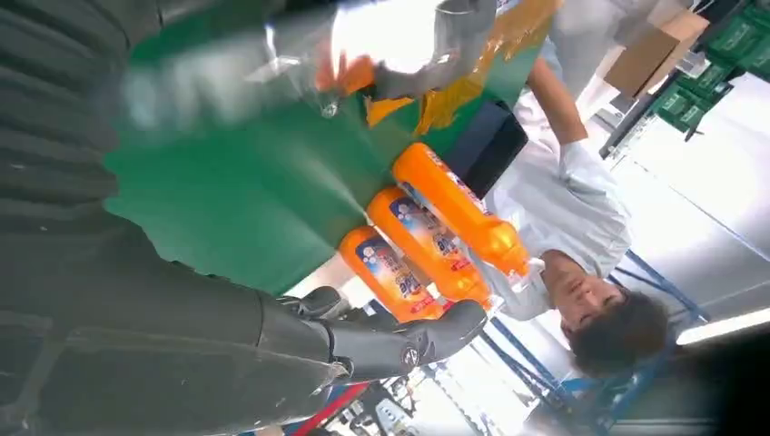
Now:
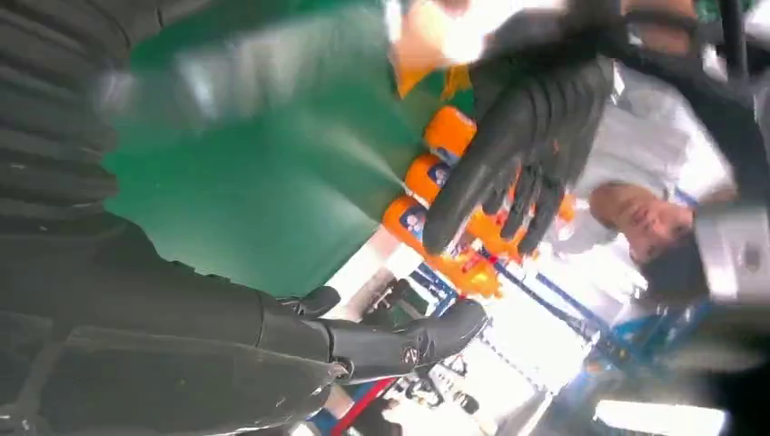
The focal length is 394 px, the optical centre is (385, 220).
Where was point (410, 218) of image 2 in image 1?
[367, 249]
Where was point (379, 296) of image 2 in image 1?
hidden
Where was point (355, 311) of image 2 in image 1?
hidden
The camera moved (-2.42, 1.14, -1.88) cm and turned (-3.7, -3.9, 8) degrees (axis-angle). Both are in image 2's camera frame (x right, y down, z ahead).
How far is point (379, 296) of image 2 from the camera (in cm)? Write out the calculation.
Same point in image 1: hidden, so can't triangulate
Estimated depth ~ 113.3 cm
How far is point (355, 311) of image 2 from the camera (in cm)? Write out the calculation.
Same point in image 1: hidden, so can't triangulate
Estimated depth ~ 106.8 cm
